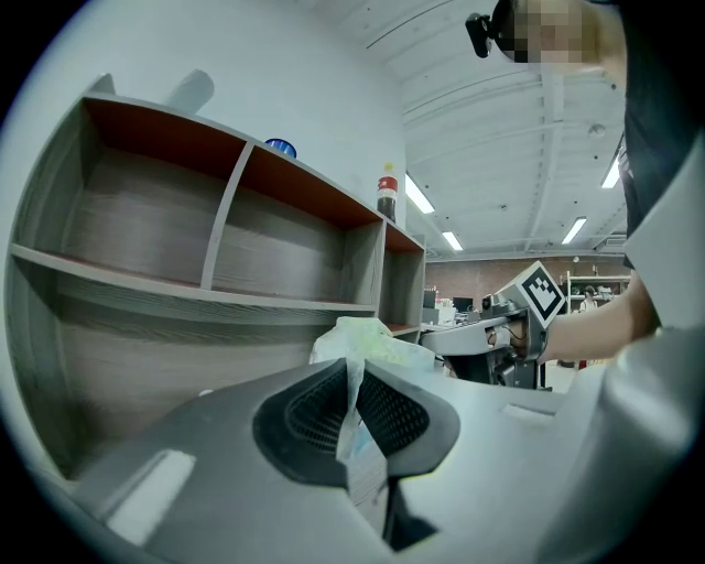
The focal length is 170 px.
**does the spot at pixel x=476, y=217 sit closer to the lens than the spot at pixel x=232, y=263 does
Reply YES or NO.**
NO

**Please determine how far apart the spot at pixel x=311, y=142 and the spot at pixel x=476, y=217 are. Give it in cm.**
372.8 cm

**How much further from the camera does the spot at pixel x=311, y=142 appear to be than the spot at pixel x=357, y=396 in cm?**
28.0 cm

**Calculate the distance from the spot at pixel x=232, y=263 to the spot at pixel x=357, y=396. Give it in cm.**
30.5 cm

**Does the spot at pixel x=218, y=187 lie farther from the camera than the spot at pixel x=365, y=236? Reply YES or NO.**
NO

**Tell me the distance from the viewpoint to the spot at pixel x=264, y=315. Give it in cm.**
30.9 cm

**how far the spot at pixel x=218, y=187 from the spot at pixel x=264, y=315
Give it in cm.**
26.4 cm

